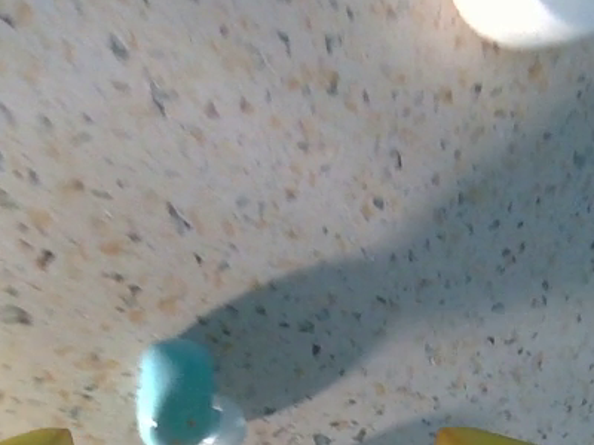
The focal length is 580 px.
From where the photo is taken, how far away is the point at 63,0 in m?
0.10

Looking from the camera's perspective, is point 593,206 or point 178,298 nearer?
point 178,298

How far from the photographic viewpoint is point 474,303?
14.4cm

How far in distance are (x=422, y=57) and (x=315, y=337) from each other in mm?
67

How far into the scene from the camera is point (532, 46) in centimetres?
13.5

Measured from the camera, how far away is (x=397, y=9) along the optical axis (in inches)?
5.16

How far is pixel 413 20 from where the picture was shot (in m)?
0.13

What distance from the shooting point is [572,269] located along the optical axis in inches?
6.10

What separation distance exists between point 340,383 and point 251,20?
0.08 metres

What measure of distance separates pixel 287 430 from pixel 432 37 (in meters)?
0.09

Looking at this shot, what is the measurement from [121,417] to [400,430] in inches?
2.57

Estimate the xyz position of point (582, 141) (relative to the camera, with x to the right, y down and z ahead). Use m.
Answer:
(0.072, -0.020, 0.154)

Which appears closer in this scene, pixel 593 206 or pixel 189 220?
pixel 189 220

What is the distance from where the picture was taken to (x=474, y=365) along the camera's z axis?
145 mm

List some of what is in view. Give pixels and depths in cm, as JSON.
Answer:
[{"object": "teal earbud", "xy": [177, 398], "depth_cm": 10.6}]

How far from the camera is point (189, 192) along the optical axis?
0.378 ft

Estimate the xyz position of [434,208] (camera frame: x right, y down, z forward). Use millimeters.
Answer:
(31, -3, 138)
